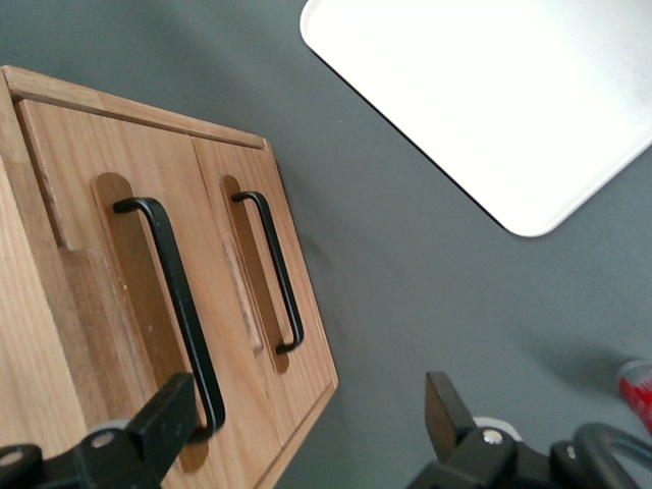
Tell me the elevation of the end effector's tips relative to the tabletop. 0.344 metres
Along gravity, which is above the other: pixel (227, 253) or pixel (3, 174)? Pixel (3, 174)
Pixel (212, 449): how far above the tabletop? 0.258 metres
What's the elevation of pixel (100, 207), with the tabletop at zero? 0.290 metres
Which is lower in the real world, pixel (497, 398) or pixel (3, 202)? Pixel (497, 398)
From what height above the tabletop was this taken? 0.478 metres
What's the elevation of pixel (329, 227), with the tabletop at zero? 0.000 metres
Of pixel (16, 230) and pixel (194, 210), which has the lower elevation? Pixel (194, 210)
